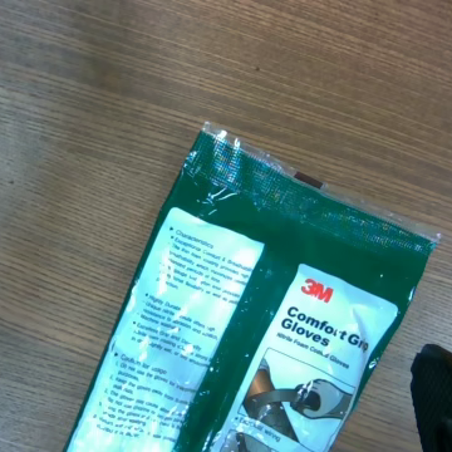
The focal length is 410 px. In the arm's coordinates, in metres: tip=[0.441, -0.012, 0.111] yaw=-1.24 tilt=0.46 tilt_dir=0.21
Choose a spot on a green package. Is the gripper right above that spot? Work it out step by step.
Green package: at (279, 274)
Spot straight below the gripper: (185, 293)
Gap right in the image ≈ 0.048 m
Gap up in the image ≈ 0.010 m
Image right, in the arm's axes = (cos(yaw), sin(yaw)) = (cos(-1.24), sin(-1.24)) = (0.325, -0.946)
Image up, in the arm's axes = (-sin(yaw), cos(yaw)) = (0.946, 0.325)
Move = gap right × image right + gap up × image up = 0.048 × (0.325, -0.946) + 0.010 × (0.946, 0.325) = (0.025, -0.042) m
Target = tip + move = (0.441, -0.012) + (0.025, -0.042) = (0.466, -0.054) m
Length of the move = √(0.025² + (-0.042)²) = 0.049 m
Lined up (within 0.02 m)? 0.049 ≥ 0.02, so no
